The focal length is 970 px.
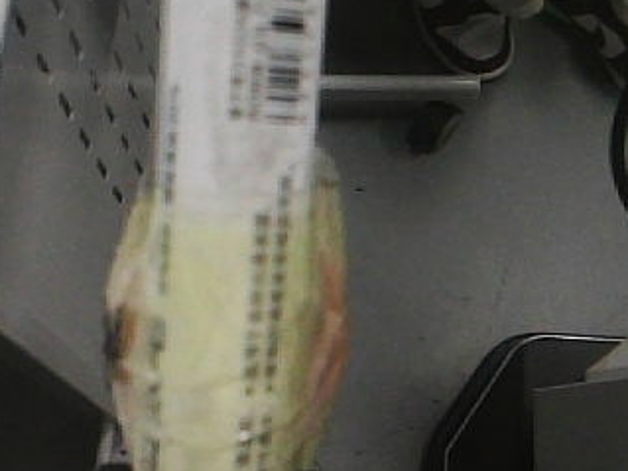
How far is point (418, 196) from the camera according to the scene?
1.18 metres

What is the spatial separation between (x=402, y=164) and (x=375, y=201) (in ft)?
0.20

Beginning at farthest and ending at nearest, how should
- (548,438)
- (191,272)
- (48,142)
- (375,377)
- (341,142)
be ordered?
(341,142)
(375,377)
(548,438)
(48,142)
(191,272)

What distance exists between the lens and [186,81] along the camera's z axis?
91mm

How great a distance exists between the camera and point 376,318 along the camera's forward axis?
1.12 m

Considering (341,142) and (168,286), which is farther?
(341,142)

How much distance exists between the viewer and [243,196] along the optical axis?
0.301ft

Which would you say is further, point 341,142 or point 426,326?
point 341,142

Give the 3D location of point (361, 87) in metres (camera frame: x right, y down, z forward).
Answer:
(0.055, -0.174, 1.165)

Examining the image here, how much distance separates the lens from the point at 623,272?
1.15 meters

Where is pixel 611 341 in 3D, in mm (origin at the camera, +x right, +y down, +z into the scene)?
(285, 104, 979)

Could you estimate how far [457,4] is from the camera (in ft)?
3.84

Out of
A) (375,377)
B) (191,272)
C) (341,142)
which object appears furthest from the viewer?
(341,142)

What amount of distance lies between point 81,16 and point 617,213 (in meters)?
0.80

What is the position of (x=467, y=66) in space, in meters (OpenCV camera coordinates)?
(0.181, -0.201, 1.195)

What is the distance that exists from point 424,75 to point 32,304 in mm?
793

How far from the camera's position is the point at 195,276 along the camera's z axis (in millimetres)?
92

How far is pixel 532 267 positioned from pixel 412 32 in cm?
32.2

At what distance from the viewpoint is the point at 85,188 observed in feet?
1.87

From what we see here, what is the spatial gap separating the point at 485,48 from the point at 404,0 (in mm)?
121

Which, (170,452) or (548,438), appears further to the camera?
(548,438)

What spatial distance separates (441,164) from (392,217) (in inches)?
3.59

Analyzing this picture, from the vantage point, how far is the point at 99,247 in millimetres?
602
